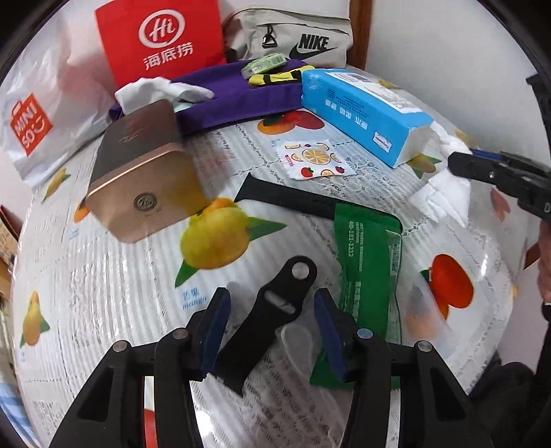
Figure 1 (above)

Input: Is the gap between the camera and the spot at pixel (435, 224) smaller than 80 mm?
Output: no
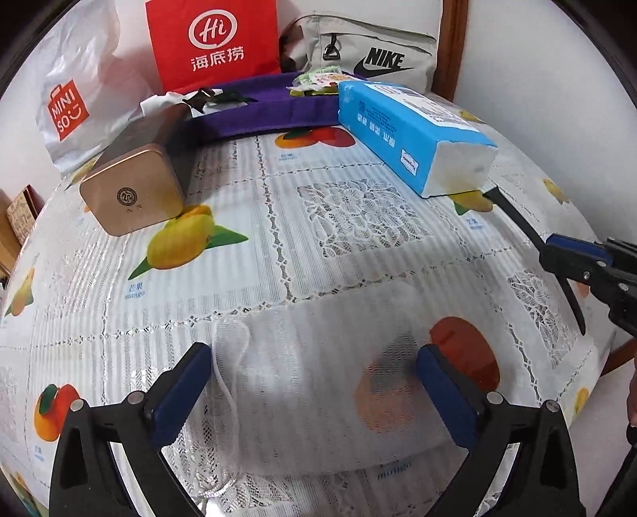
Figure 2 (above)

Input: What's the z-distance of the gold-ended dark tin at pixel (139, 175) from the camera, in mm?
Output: 126
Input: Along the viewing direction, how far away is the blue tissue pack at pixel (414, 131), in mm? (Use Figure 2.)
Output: 145
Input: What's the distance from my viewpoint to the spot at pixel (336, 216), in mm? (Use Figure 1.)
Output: 148
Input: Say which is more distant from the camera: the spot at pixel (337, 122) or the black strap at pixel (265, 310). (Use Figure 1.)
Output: spot at pixel (337, 122)
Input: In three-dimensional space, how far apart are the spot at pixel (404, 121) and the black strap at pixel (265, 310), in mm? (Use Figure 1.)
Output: 196
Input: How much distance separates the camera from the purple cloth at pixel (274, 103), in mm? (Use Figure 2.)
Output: 211
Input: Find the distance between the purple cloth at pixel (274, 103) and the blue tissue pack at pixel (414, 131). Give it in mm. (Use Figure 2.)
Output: 154
